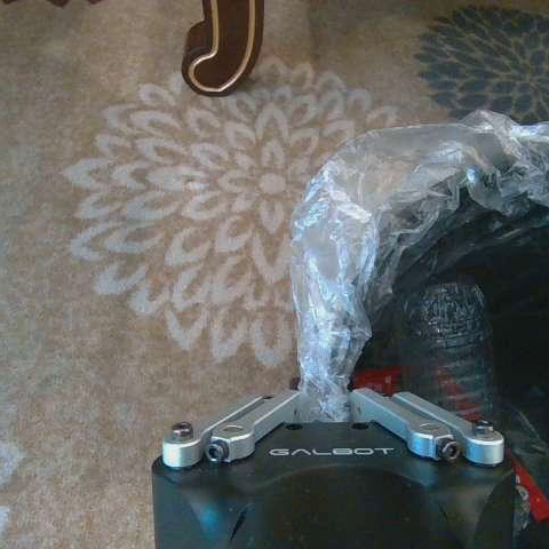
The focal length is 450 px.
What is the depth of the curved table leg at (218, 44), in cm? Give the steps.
True span ≈ 9.2 cm
Opposite edges: (186, 39), (257, 51)
Apparent span = √((257 − 186)² + (51 − 39)²) = 72 px
Distance from the camera = focal length × true span / apparent span = 450 × 9.2 / 72 = 57.5 cm
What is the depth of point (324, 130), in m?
0.60
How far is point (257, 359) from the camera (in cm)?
44.5
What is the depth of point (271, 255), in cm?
50.1
